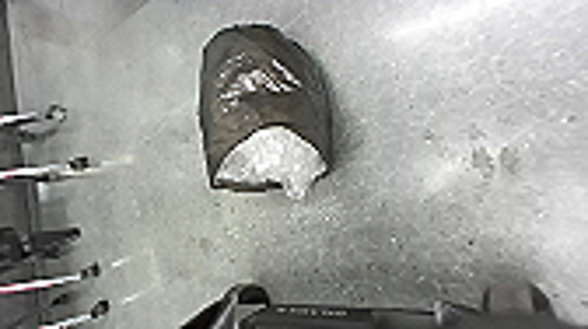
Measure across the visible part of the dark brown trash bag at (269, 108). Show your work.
Real size ≈ 24.2 cm
Edges: (201, 108), (327, 108)
Size in the image = 327 - 201 = 126 px
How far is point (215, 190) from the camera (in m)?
0.932
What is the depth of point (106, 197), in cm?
135.4
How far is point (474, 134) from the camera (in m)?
0.538
